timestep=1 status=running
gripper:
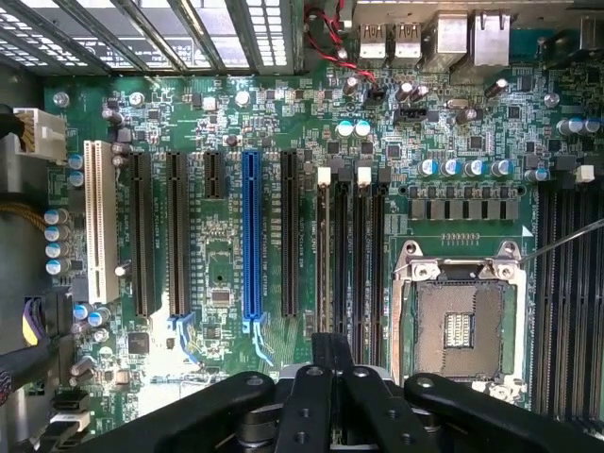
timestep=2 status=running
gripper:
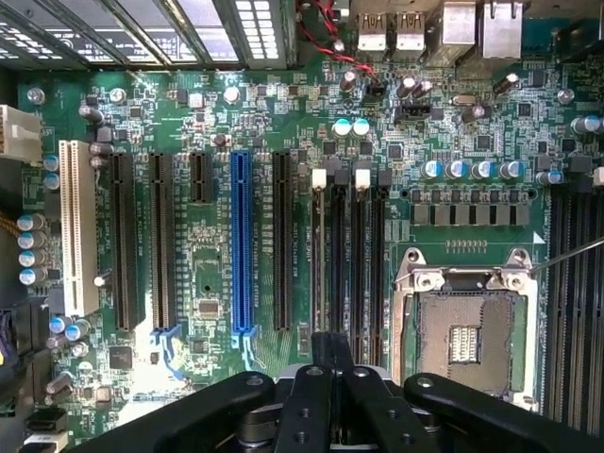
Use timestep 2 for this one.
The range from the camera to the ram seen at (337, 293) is 7.6 inches.
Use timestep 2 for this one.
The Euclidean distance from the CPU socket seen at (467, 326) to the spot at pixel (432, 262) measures 1.5 inches.
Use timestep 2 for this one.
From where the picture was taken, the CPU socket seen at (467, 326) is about 7.6 inches away.
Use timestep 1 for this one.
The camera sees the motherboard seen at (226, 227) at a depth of 8.2 inches.
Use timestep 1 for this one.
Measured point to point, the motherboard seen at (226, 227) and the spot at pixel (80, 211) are 3.2 inches apart.
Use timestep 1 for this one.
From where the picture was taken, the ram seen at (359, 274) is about 8.1 inches away.
